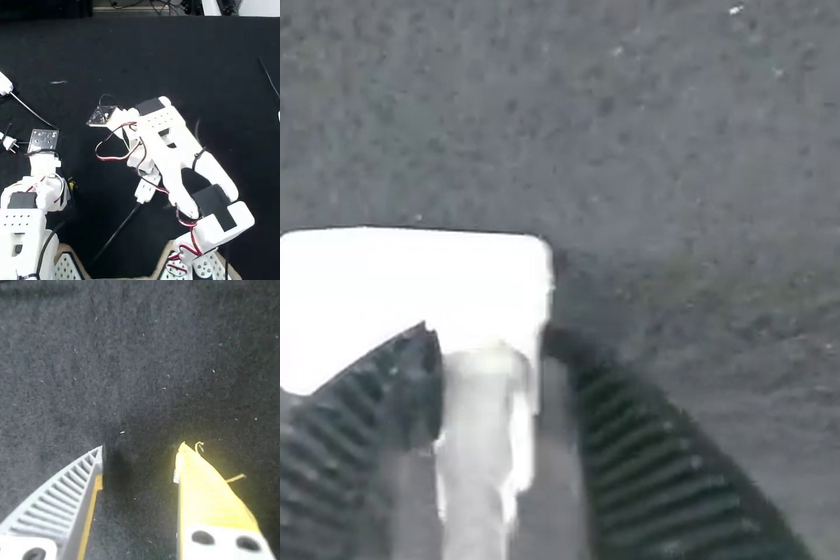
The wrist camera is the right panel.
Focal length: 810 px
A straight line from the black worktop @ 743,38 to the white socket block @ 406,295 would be 68 mm long.
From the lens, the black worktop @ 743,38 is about 122 mm away.
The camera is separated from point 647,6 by 120 mm.
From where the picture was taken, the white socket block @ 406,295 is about 138 mm away.
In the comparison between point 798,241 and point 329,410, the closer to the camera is point 329,410.
